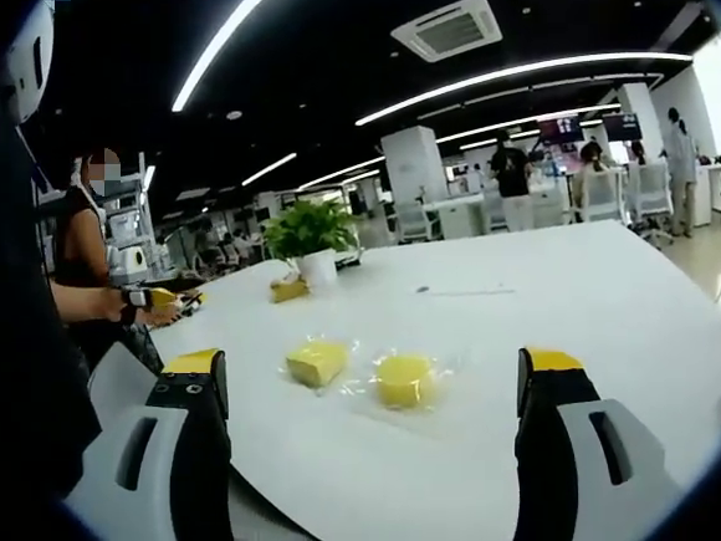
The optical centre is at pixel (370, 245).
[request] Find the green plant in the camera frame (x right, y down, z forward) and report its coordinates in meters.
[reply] (-0.221, -0.029, 0.904)
